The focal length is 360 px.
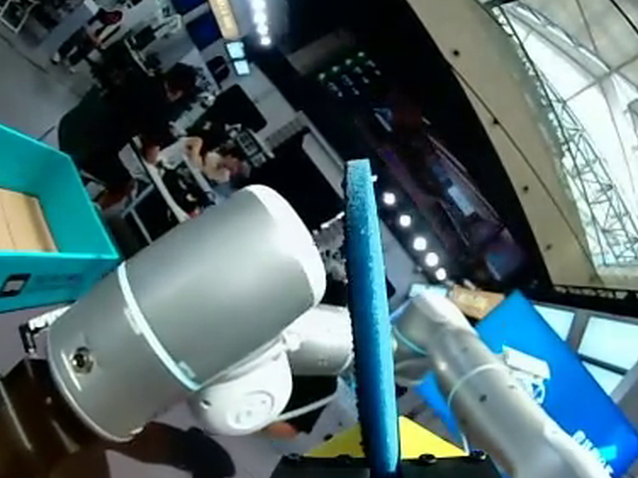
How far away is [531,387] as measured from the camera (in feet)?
3.984

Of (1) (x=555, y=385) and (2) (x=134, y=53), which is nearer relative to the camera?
(1) (x=555, y=385)

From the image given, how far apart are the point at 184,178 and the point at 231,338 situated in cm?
211.4

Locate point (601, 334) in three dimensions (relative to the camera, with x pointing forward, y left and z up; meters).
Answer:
(2.617, -2.732, -0.889)

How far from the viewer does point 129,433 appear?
185 mm

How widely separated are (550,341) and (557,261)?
4.883 meters

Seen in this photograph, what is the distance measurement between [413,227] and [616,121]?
3.743 m

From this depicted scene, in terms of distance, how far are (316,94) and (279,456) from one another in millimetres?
5690

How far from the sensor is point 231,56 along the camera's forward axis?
5.564 m

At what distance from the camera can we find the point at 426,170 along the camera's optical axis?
577.1 cm

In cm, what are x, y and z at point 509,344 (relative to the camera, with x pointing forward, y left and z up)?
(131.7, -80.1, -44.4)

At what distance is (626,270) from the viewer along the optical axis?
3.775 meters

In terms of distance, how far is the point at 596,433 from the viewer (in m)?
1.014

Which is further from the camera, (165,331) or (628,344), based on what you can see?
(628,344)

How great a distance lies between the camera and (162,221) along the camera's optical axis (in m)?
3.047

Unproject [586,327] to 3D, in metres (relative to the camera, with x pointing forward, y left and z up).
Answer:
(2.875, -2.736, -0.876)

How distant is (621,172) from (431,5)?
3960 mm

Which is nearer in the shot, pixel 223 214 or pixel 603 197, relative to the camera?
pixel 223 214

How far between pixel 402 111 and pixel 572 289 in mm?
4143

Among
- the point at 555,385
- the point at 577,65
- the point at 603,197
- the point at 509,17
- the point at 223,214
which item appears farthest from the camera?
the point at 509,17

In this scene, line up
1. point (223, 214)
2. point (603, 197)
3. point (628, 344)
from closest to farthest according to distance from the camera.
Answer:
1. point (223, 214)
2. point (628, 344)
3. point (603, 197)

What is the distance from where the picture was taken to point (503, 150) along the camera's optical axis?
5.157 metres

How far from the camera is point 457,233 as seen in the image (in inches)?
229.39
